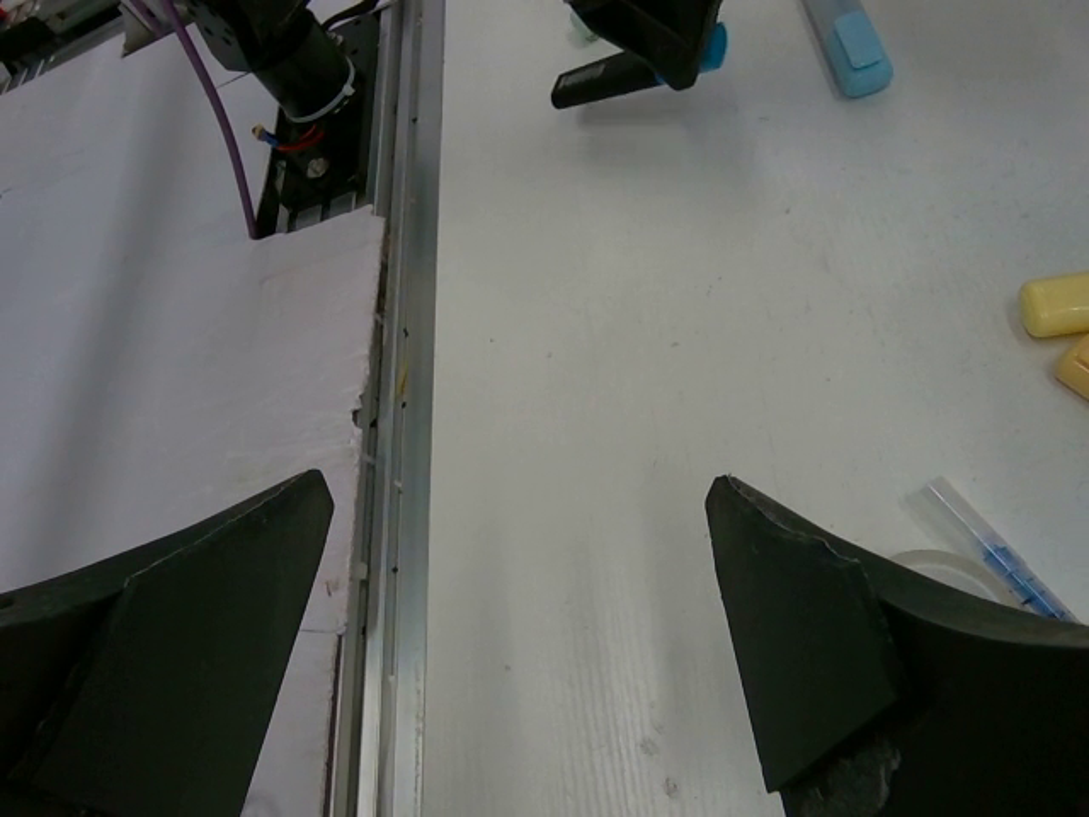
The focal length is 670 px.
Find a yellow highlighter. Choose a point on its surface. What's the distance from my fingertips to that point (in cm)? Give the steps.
Where the fingertips would meet: at (516, 492), depth ≈ 14.9 cm
Yellow highlighter: at (1052, 302), depth ≈ 25.1 cm
Ahead = object depth − fingertip depth = 25.1 − 14.9 = 10.2 cm
Right of the fingertips ≈ 19.9 cm
Down from the fingertips ≈ -6.1 cm
Total distance = √(ahead² + right² + down²) = √(10.2² + 19.9² + (-6.1)²) = 23.2 cm
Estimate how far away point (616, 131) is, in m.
0.40
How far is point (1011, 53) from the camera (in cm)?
32.1
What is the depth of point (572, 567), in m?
0.30
